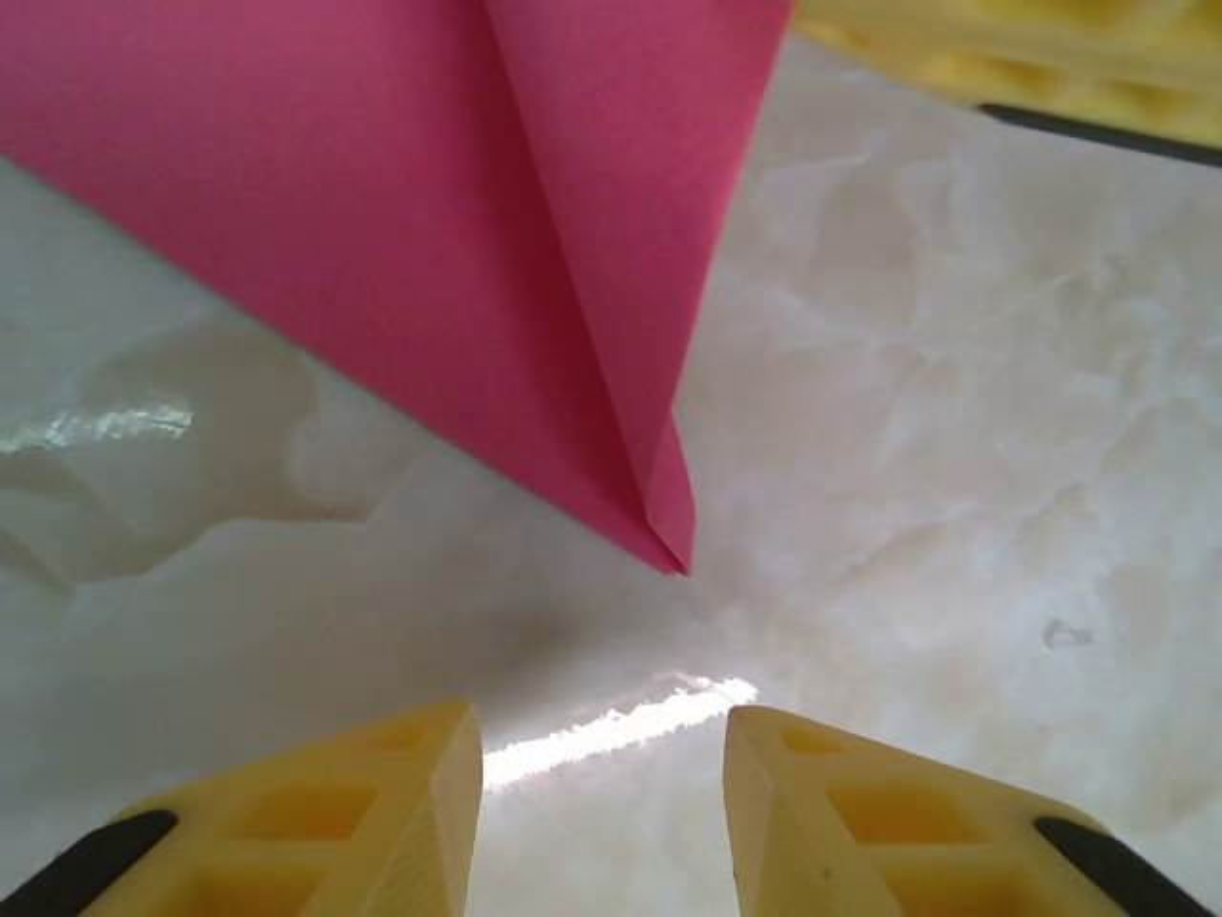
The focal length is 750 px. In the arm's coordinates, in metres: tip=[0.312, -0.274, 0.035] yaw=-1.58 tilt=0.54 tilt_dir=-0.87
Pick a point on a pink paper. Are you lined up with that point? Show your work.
Pink paper: pixel (468, 195)
Where the gripper would land: (547, 678)
Gap right in the image: about -0.011 m
Gap up in the image: about 0.069 m
Image right, in the arm's axes = (cos(yaw), sin(yaw)) = (cos(-1.58), sin(-1.58)) = (-0.009, -1.000)
Image up, in the arm's axes = (-sin(yaw), cos(yaw)) = (1.000, -0.009)
Move = gap right * image right + gap up * image up = -0.011 * (-0.009, -1.000) + 0.069 * (1.000, -0.009) = (0.069, 0.010) m
Goal = tip + move = (0.312, -0.274) + (0.069, 0.010) = (0.381, -0.264) m
Length of the move = sqrt(0.069^2 + 0.010^2) = 0.070 m
Lined up (within 0.02 m)? 0.070 >= 0.02, so no
